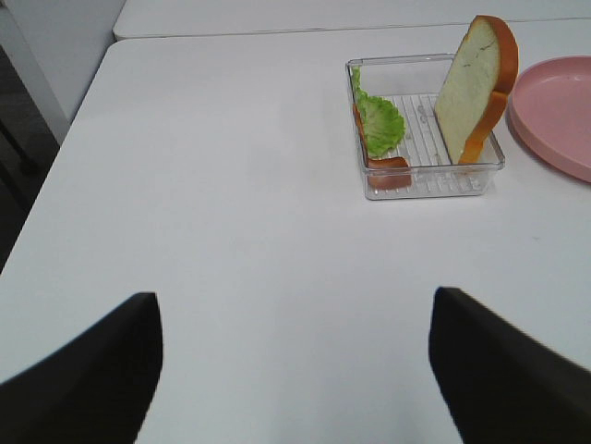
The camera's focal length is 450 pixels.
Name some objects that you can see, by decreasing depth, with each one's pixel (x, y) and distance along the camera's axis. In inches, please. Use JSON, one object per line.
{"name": "clear plastic basket", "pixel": [414, 83], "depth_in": 22.5}
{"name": "pink plate", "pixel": [549, 106], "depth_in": 21.5}
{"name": "green lettuce leaf", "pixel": [383, 126], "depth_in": 20.8}
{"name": "bread slice", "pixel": [472, 99], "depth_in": 17.7}

